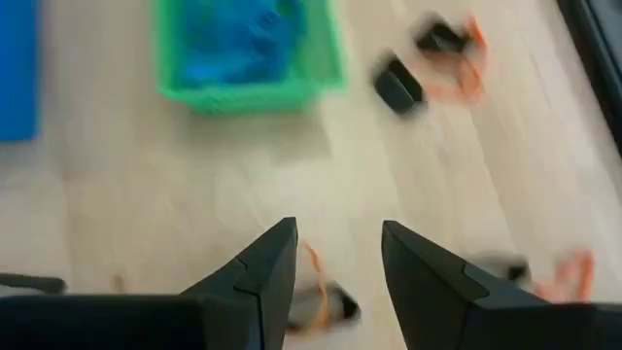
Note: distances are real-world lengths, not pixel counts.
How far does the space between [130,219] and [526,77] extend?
14.82 inches

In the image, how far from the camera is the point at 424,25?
30.3 cm

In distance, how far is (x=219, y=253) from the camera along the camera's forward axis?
0.711ft

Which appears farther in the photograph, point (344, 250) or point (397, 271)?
point (344, 250)

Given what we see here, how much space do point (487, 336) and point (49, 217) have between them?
24.6cm

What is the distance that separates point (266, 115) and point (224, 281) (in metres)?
0.20

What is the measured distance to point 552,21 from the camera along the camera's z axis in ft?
1.13

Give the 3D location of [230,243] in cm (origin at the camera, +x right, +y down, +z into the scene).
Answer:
(-5.6, 4.7, 22.0)

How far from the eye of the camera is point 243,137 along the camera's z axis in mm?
239

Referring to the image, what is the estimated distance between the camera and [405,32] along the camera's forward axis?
0.971 feet

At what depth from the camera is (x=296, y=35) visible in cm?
24.0

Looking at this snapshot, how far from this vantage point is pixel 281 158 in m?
0.24

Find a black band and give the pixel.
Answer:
(349, 306)

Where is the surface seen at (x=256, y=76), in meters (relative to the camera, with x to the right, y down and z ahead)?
(-0.040, -0.072, 0.227)

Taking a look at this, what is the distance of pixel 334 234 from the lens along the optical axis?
0.24m

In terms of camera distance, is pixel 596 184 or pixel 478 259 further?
pixel 596 184

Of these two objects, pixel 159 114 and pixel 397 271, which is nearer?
pixel 397 271

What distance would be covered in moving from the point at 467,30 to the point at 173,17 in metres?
0.27
